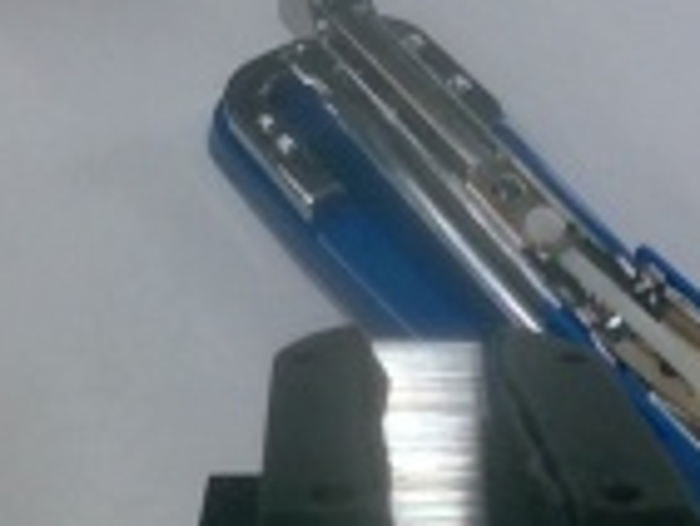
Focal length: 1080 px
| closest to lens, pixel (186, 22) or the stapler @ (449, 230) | The stapler @ (449, 230) |
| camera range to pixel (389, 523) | 3.0 in |
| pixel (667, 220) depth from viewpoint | 9.6 in |
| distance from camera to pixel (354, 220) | 9.0 in |
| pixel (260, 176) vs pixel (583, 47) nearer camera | Pixel (260, 176) |
